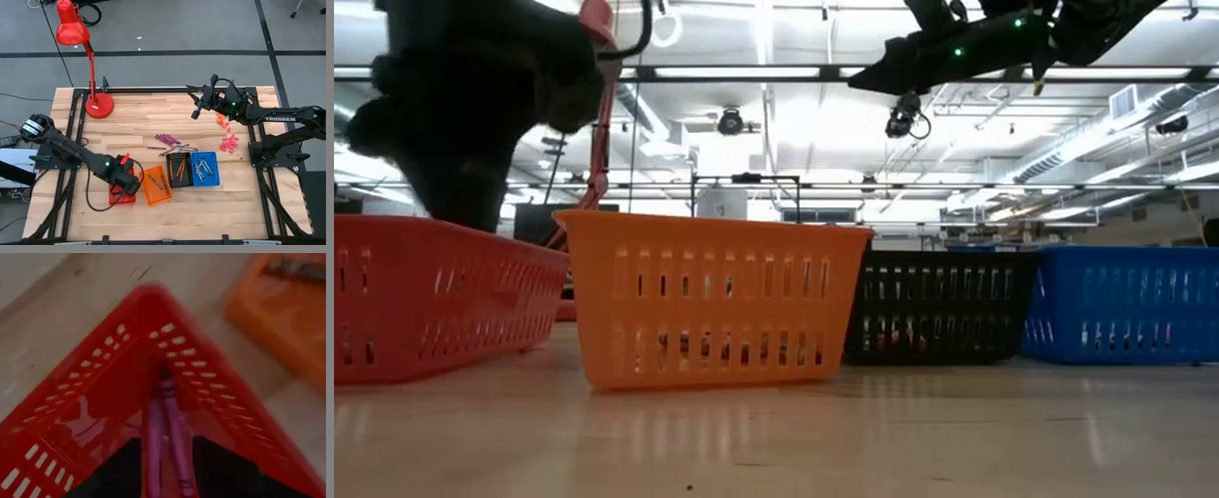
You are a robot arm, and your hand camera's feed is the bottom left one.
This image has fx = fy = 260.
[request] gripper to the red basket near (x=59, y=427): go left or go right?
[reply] Left
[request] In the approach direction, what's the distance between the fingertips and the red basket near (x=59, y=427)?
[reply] About 47 millimetres
